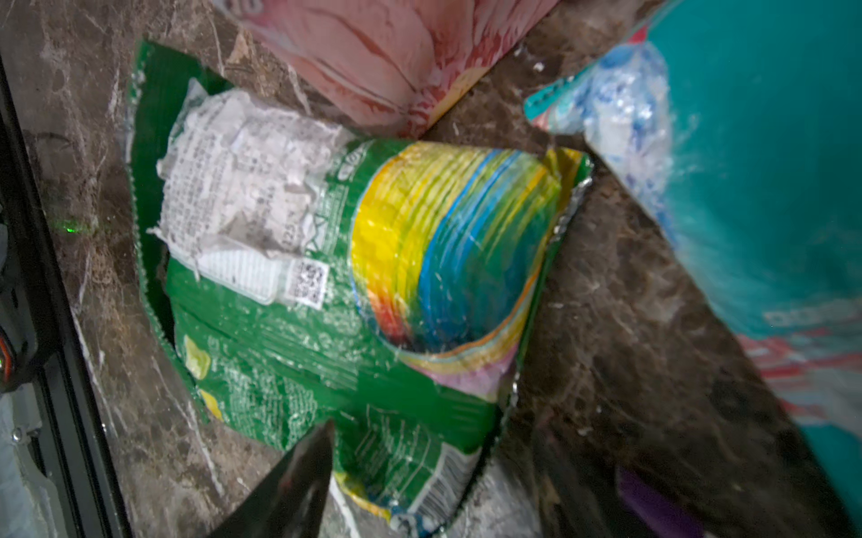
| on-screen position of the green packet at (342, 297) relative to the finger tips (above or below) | above |
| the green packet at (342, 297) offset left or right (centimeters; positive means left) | 2.2 |
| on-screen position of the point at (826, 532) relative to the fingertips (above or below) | below |
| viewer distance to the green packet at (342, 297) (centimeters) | 7.6 |
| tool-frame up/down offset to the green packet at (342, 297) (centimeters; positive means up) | 4.8 |
